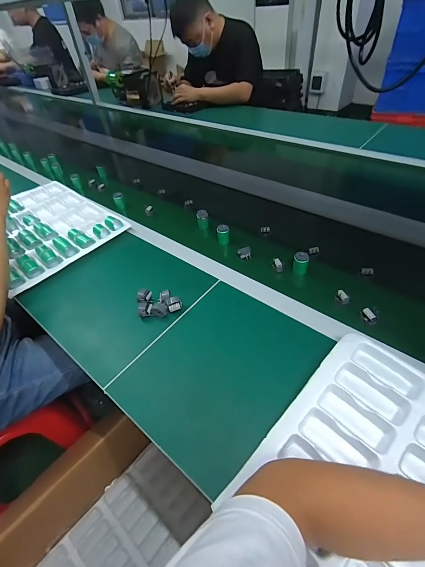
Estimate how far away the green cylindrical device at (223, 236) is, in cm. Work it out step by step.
Endpoints: (223, 224), (223, 245)
True size ~ 5.2 cm
Apparent size = 245 - 224 = 21 px
Focal length ~ 290 px
Depth = focal length * true size / apparent size = 290 * 5.2 / 21 = 71.8 cm
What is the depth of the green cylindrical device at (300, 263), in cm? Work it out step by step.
Endpoints: (301, 251), (301, 275)
True size ~ 5.1 cm
Apparent size = 275 - 251 = 24 px
Depth = focal length * true size / apparent size = 290 * 5.1 / 24 = 61.6 cm
